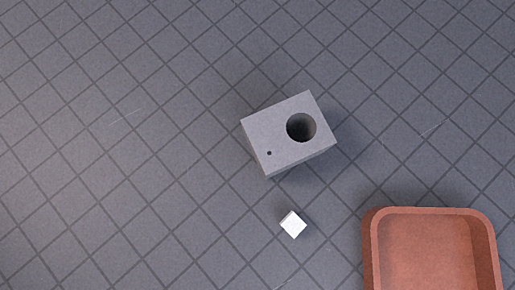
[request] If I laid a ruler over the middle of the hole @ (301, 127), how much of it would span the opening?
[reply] ~3.3 centimetres
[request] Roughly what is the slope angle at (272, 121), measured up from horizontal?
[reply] ~0 degrees
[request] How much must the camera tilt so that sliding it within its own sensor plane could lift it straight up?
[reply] ~79 degrees
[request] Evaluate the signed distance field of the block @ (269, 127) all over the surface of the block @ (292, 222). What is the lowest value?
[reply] ~4.8 centimetres
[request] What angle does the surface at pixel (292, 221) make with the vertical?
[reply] ~89 degrees
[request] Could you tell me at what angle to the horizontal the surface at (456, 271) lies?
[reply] ~0 degrees
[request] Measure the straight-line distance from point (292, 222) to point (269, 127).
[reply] ~11.4 centimetres
